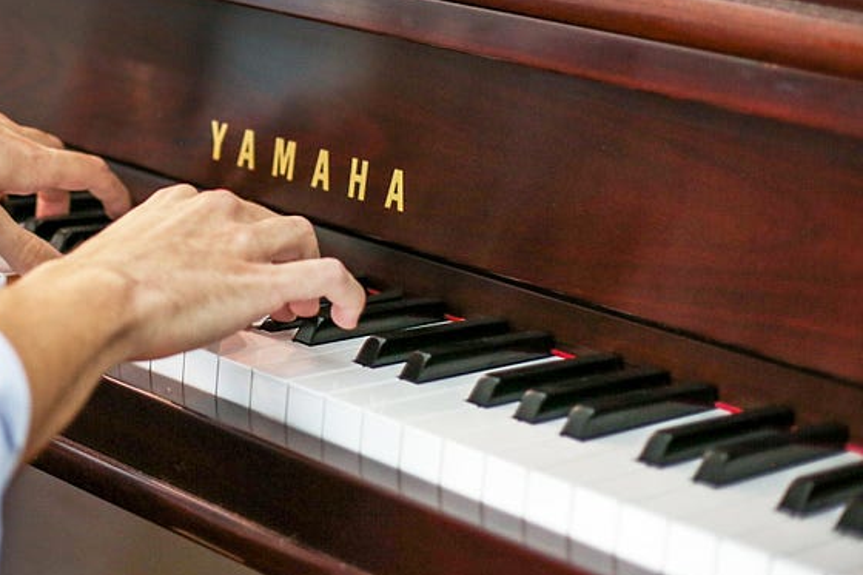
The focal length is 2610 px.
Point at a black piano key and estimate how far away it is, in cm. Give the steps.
Location: (638, 409)
Endpoints: (561, 426), (717, 392)
Size in pixels = √((717 - 561)² + (426 - 392)²) = 160 px
Actual size ≈ 7.0 cm
Distance = focal length × actual size / size in pixels = 2610 × 7.0 / 160 = 114.2 cm
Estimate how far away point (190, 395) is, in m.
1.204
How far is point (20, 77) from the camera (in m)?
1.518
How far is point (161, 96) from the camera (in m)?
1.430
